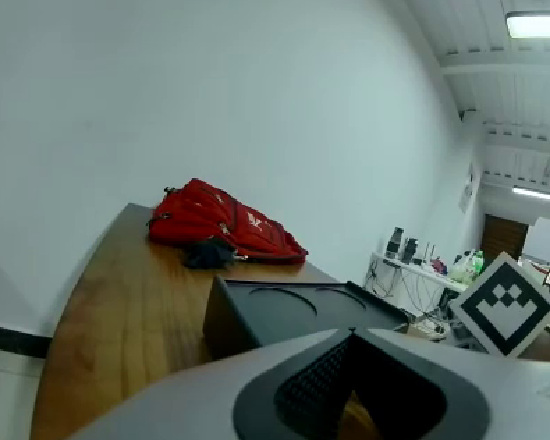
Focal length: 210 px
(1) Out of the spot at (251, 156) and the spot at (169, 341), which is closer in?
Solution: Checking the spot at (251, 156) against the spot at (169, 341), the one with less depth is the spot at (169, 341).
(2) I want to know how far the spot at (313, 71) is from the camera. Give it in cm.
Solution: By my estimate, the spot at (313, 71) is 91.8 cm from the camera.
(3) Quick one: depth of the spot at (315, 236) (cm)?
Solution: The estimated depth of the spot at (315, 236) from the camera is 118.5 cm.
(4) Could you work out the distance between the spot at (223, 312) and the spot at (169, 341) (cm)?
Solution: The spot at (223, 312) and the spot at (169, 341) sit about 9.0 cm from each other.
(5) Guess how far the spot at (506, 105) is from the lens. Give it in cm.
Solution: By my estimate, the spot at (506, 105) is 133.7 cm from the camera.
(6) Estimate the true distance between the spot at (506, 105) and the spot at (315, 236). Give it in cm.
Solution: A string stretched from the spot at (506, 105) to the spot at (315, 236) would measure 283.3 cm.
